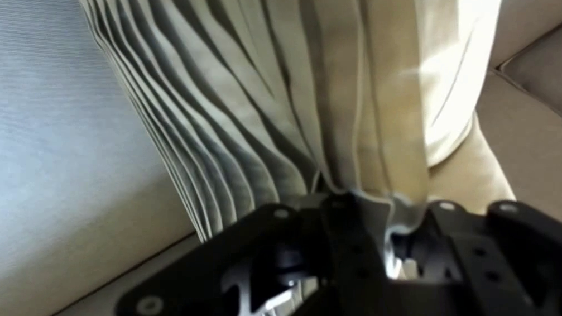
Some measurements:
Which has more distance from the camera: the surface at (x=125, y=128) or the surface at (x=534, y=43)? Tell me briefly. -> I think the surface at (x=534, y=43).
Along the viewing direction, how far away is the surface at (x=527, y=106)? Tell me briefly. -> Its depth is about 0.581 m.
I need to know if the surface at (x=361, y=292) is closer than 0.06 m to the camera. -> No
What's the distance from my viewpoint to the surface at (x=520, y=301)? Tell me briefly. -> Close to 0.080 m.
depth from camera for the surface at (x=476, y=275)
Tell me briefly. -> I'd estimate 0.090 m.
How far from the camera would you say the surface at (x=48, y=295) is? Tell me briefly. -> I'd say 0.485 m.
